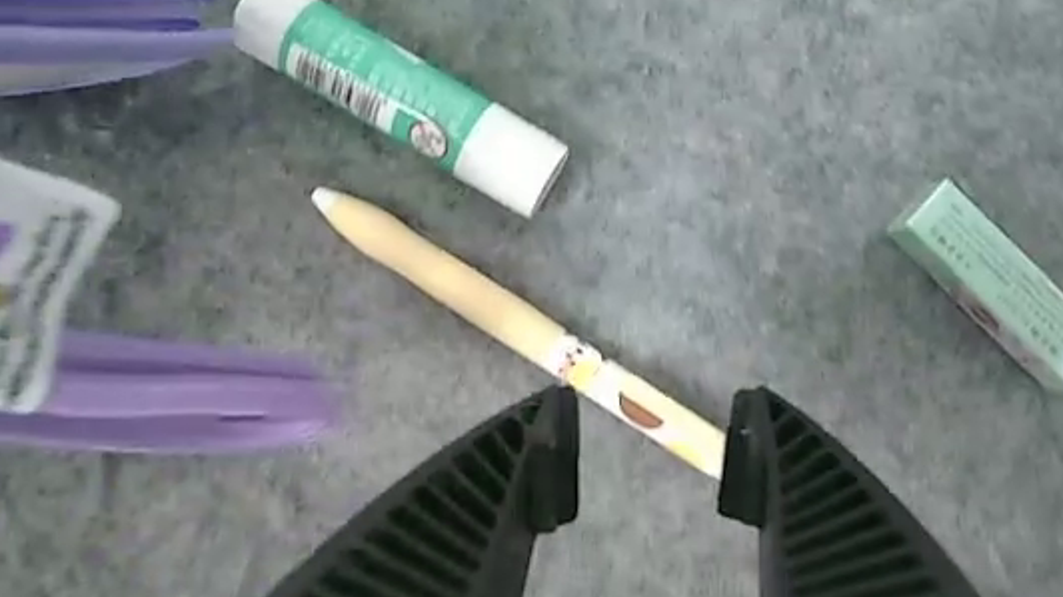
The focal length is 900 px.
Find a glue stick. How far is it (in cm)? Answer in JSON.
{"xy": [394, 92], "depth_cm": 21.4}
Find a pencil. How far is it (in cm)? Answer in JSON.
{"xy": [506, 320], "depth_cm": 22.2}
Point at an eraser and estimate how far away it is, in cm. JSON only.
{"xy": [994, 286], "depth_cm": 22.9}
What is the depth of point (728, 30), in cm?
24.0
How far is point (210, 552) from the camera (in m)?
0.216
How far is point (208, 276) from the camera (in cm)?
22.2
